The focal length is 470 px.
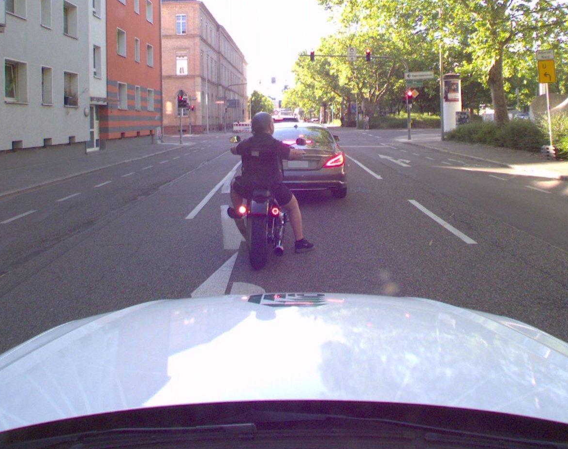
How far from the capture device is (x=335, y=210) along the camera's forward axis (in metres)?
7.89

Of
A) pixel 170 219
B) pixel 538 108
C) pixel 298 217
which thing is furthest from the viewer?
pixel 538 108

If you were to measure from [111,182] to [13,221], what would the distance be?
4564 millimetres

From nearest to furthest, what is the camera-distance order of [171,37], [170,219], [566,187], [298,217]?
[298,217]
[170,219]
[566,187]
[171,37]

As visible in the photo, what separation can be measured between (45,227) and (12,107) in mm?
8983

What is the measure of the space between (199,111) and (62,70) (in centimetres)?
3073

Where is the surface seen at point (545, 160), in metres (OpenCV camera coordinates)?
(8.11, -1.98, 14.61)

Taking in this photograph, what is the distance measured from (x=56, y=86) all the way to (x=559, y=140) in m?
17.5

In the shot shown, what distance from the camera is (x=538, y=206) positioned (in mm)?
8100

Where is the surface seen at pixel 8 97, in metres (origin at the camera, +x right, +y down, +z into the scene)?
(-8.95, -4.03, 14.63)

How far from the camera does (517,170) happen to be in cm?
1342

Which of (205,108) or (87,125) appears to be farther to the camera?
(205,108)

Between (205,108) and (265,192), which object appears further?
(205,108)

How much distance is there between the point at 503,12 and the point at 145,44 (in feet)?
64.2

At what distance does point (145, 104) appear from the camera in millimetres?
27194

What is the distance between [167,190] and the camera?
10.4m

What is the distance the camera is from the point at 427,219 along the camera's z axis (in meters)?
7.08

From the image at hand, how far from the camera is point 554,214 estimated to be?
7443mm

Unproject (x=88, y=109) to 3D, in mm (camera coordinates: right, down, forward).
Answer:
(-8351, -4819, 19350)

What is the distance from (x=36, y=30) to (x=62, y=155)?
4.77 m

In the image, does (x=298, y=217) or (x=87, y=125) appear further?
(x=87, y=125)

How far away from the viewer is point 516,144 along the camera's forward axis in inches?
712

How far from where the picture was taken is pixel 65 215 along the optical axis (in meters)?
8.13
